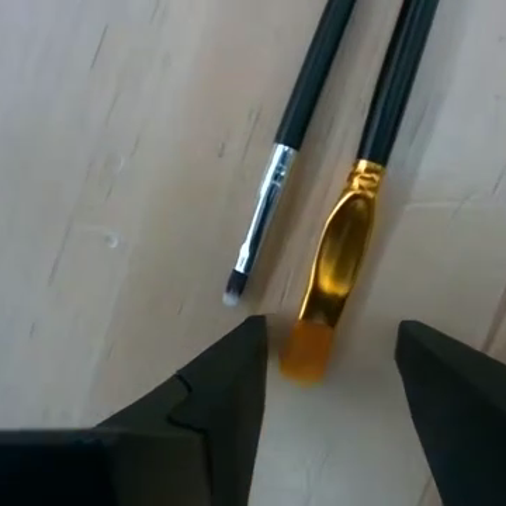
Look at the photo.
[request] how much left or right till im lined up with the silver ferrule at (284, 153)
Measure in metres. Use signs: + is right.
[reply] -0.012
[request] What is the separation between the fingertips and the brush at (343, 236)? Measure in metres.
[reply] 0.030
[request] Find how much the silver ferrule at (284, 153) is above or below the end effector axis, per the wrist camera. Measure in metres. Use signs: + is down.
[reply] -0.044
